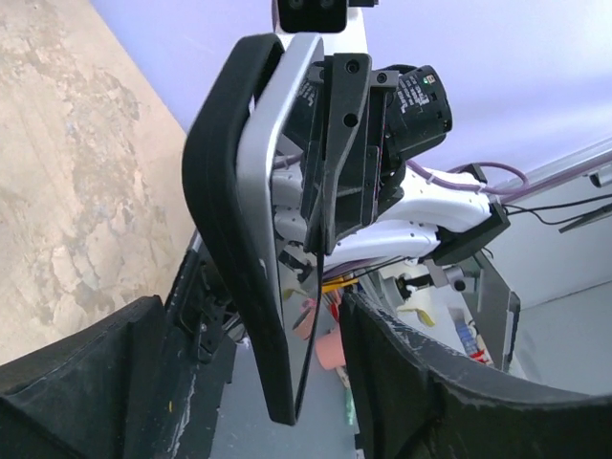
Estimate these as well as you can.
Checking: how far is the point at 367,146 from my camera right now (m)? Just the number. 0.250
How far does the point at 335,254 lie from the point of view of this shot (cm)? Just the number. 51.7
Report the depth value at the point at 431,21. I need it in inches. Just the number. 24.4
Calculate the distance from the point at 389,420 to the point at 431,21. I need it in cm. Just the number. 65.4
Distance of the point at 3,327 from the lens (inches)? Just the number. 11.0
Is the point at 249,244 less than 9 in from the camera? yep
